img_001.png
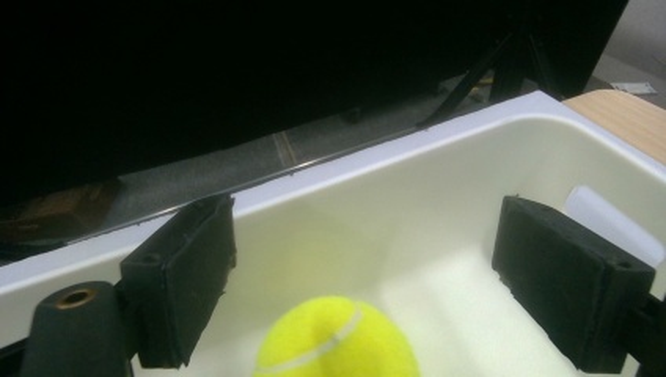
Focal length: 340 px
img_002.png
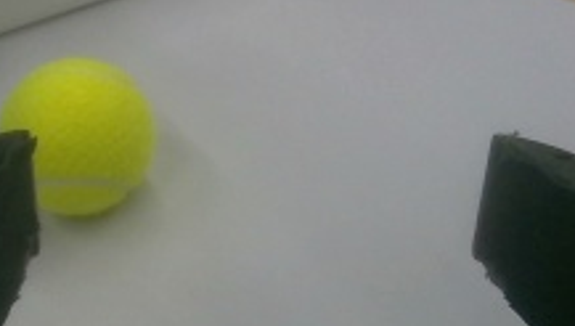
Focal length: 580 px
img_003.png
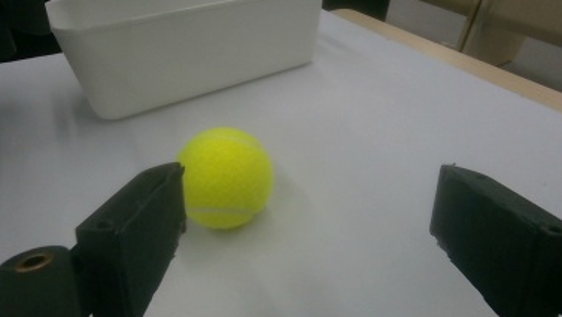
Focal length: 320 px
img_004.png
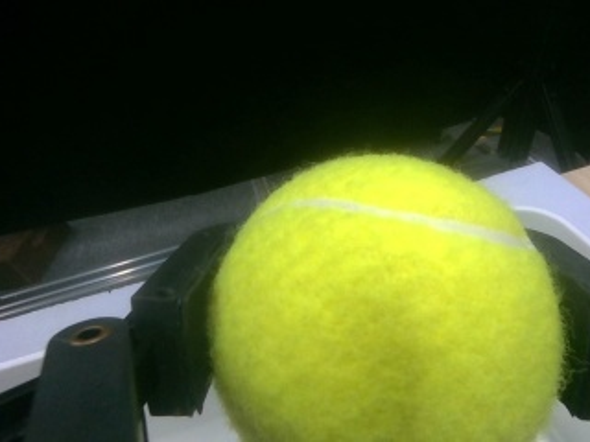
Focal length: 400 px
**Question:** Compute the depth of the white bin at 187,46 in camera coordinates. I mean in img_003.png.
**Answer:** I'd estimate 12.2 inches.

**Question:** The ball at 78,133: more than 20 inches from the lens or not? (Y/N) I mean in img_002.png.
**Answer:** N

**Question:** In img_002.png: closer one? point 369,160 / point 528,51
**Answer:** Point 369,160, by the look of it.

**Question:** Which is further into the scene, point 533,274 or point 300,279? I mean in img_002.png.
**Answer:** That's point 300,279.

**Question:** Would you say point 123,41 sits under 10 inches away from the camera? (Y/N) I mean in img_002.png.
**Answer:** N

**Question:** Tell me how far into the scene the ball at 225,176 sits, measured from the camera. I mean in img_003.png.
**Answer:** 7.3 inches, roughly.

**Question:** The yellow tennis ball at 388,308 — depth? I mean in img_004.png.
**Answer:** Its depth is about 2.3 inches.

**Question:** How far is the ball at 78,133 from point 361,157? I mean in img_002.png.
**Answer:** Just about 5.6 inches.

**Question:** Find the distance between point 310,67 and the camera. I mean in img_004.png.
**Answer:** Maybe 40.5 inches.

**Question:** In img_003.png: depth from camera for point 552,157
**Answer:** Approximately 11.4 inches.

